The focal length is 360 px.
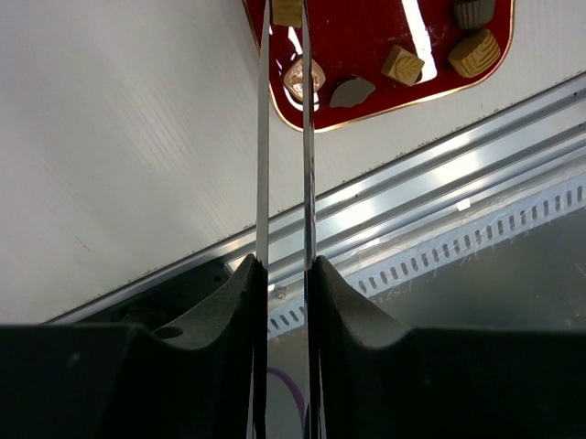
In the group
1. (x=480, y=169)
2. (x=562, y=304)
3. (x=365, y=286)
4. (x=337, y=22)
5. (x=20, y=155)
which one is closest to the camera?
(x=337, y=22)

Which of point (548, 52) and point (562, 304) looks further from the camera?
point (562, 304)

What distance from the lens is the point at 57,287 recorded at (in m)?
0.323

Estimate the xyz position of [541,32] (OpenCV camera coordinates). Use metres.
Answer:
(0.180, -0.137, 0.258)

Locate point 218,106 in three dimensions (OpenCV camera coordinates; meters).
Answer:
(-0.055, -0.083, 0.259)

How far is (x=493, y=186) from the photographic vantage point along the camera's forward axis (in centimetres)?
31.9

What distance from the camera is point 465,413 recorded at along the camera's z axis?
0.030 meters

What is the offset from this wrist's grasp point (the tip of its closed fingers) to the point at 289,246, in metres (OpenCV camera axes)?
(0.000, 0.004, 0.179)

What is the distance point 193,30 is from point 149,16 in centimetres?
2.8

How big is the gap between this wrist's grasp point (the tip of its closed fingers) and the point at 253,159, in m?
0.152

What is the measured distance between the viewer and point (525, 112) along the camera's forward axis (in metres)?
0.288

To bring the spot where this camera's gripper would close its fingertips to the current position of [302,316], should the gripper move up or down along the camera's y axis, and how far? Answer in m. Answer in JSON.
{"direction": "down", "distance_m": 0.080}

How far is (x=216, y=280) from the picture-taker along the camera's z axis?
33.4 centimetres

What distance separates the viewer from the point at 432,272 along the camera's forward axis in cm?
36.0

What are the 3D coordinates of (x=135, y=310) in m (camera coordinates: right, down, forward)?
(-0.146, 0.082, 0.329)

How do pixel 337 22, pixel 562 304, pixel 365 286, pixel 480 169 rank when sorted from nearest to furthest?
1. pixel 337 22
2. pixel 480 169
3. pixel 365 286
4. pixel 562 304

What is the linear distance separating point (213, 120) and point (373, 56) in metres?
0.122

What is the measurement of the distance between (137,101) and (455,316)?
0.375m

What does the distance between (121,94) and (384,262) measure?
0.864 feet

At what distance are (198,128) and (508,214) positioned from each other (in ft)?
0.946

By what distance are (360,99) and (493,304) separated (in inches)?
11.19

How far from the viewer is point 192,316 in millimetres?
85

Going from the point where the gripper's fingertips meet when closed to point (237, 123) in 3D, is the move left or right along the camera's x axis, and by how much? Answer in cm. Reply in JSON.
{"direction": "left", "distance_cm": 3.8}

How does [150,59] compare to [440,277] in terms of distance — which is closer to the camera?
[150,59]

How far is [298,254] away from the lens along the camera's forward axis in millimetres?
334

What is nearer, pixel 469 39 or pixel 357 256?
pixel 469 39

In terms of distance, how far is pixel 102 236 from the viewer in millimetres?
302
